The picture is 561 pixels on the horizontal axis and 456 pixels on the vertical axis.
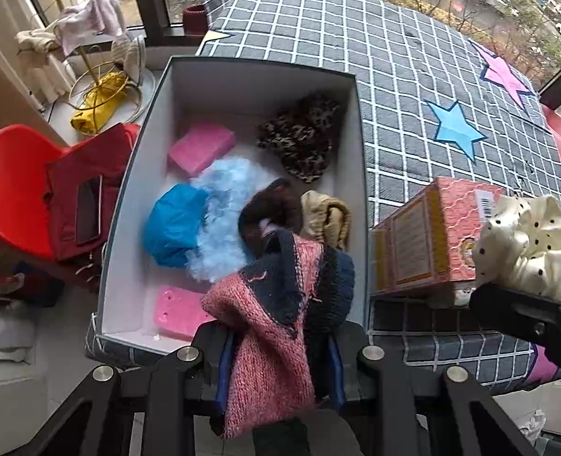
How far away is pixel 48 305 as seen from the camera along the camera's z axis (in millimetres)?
709

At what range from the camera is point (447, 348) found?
0.919 ft

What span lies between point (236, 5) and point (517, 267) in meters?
0.578

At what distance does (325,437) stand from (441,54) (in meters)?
1.068

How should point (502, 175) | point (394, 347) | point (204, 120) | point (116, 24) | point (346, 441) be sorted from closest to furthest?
point (394, 347)
point (204, 120)
point (502, 175)
point (116, 24)
point (346, 441)

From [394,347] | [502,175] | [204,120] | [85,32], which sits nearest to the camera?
[394,347]

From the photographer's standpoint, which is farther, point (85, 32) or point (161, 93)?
point (85, 32)

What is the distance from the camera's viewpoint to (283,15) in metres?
0.424

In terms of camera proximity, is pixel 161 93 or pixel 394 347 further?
pixel 394 347

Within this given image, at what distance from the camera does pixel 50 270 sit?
0.502 metres

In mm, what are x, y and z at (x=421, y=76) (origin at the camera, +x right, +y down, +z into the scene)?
(253, -271, 415)

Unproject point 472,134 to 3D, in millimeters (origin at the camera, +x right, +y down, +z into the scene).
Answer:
(333, -161, 395)

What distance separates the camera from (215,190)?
27.9 cm

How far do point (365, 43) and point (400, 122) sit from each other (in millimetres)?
186

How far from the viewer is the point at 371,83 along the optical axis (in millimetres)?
394

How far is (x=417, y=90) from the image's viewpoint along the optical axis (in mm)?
402

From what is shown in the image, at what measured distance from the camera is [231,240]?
25.8 centimetres

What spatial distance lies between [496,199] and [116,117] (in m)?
1.206

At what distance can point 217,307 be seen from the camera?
88mm

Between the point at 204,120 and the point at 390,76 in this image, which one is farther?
the point at 390,76

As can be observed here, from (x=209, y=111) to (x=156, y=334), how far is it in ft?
0.905

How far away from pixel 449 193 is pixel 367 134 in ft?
0.685

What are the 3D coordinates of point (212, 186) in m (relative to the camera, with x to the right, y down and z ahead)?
(-0.069, -0.042, 0.281)
